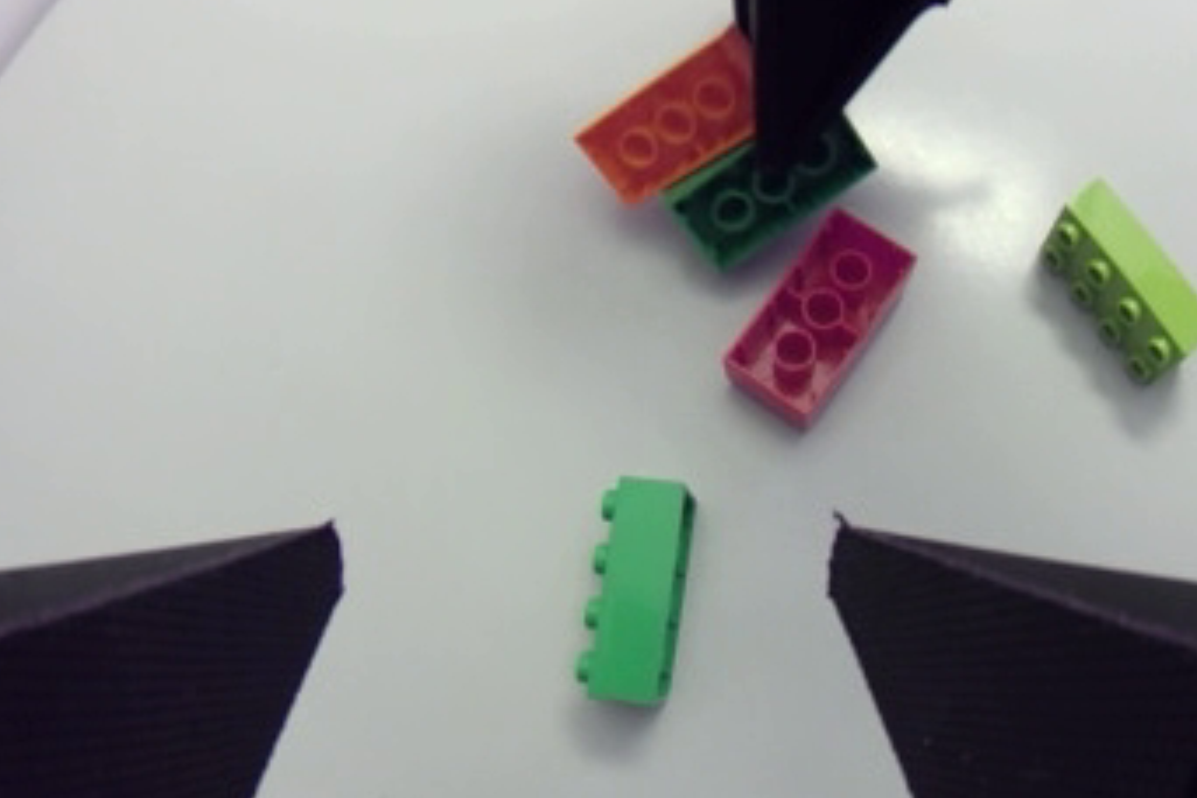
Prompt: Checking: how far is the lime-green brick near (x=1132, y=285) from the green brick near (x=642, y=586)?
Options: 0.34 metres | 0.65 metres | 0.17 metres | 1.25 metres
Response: 0.17 metres

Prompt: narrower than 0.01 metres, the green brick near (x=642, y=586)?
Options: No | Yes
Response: No

